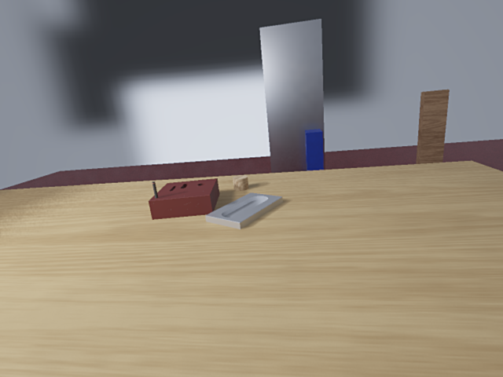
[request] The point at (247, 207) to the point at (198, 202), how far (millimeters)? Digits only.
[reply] 68
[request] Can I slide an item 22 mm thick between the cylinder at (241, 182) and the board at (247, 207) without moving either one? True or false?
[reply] true
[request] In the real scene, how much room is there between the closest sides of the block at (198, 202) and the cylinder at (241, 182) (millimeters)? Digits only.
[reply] 28
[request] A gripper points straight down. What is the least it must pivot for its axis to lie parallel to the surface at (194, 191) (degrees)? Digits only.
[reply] 90
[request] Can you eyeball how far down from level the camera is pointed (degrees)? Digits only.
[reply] 17
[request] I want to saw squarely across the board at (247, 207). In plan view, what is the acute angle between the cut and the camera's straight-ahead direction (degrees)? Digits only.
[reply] 54
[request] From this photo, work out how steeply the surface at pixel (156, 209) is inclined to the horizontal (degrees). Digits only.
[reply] 90
